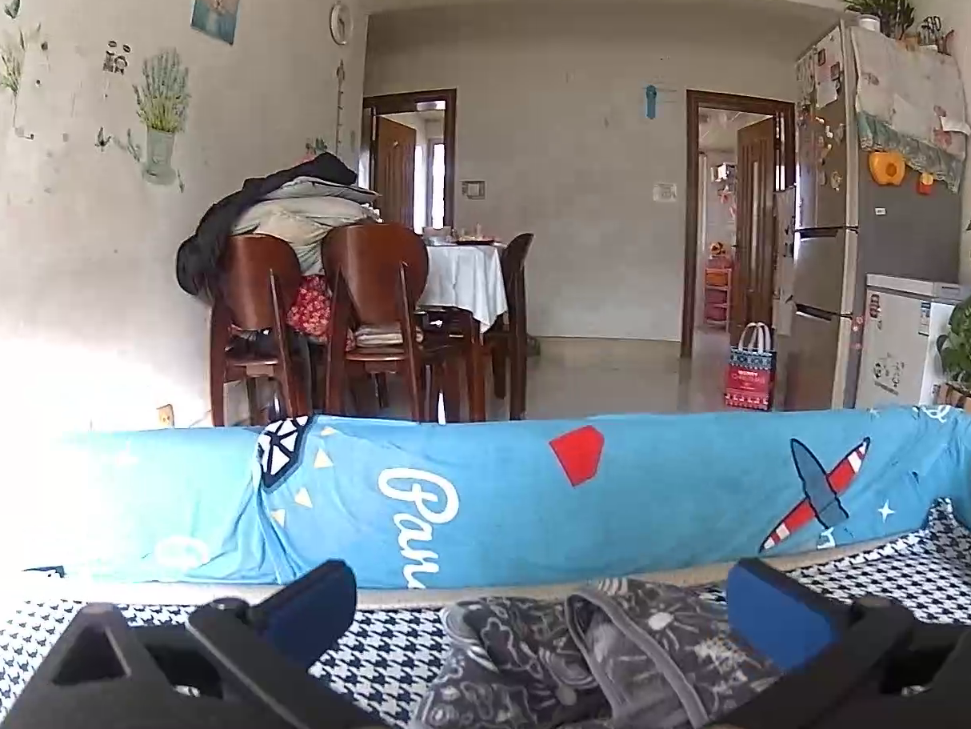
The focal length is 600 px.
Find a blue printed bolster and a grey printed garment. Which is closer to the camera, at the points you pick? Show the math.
Blue printed bolster: at (537, 506), depth: about 64.3 cm
Grey printed garment: at (577, 658), depth: about 41.7 cm
Comparison: 41.7 < 64.3
Closer: grey printed garment
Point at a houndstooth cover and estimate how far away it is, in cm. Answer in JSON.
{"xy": [392, 635], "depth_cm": 54.7}
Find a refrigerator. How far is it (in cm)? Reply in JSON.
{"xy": [863, 235], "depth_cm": 208.1}
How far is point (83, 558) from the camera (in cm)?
55.8
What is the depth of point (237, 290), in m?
1.749
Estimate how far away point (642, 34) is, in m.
3.727
